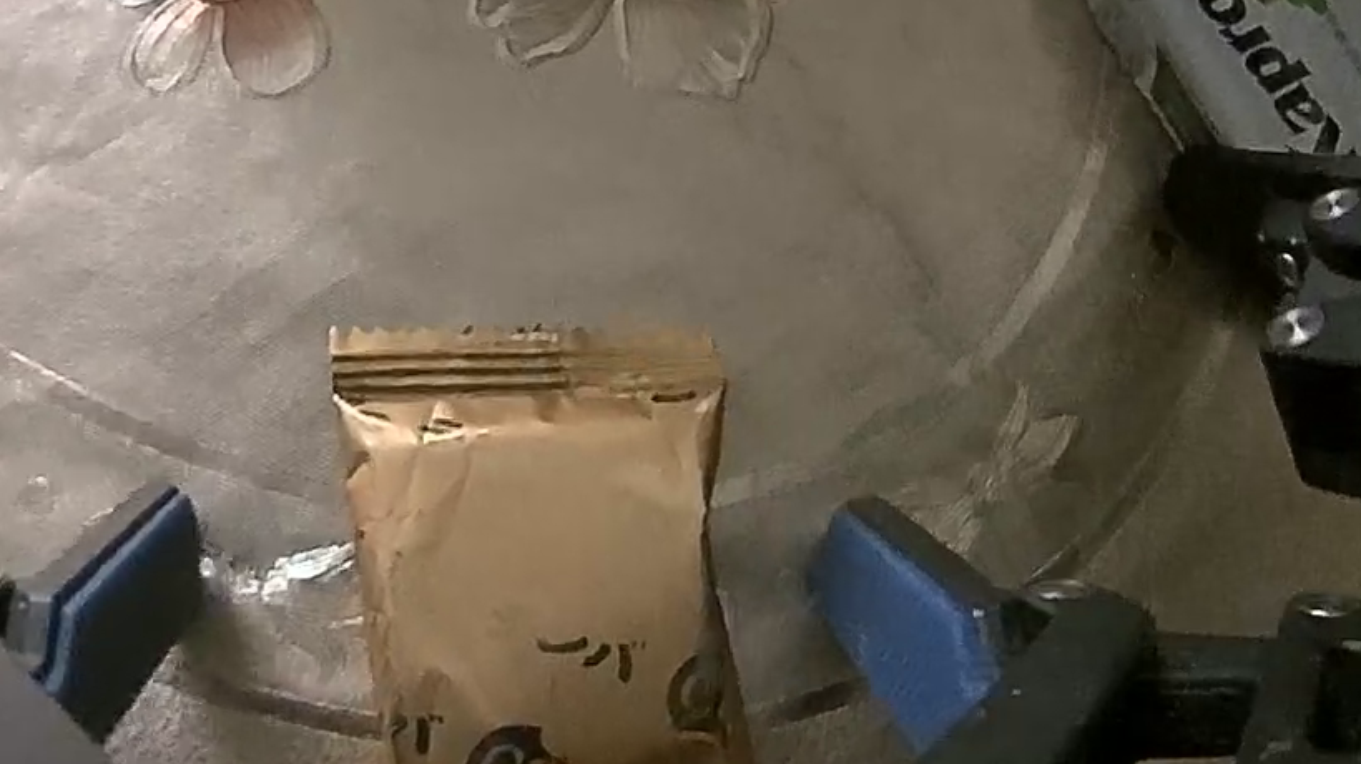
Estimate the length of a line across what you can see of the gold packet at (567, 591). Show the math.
True size ≈ 4.2 cm
Edges: (362, 607), (716, 581)
Size in pixels = √((716 - 362)² + (607 - 581)²) = 355 px
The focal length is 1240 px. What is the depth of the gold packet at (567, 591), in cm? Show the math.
Distance = focal length · true size / size in pixels = 1240 · 4.2 / 355 = 14.7 cm
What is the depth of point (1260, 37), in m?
0.165
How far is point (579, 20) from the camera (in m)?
0.184
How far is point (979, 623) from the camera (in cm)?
10.2
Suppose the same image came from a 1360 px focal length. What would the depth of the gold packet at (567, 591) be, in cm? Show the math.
Distance = focal length · true size / size in pixels = 1360 · 4.2 / 355 = 16.1 cm
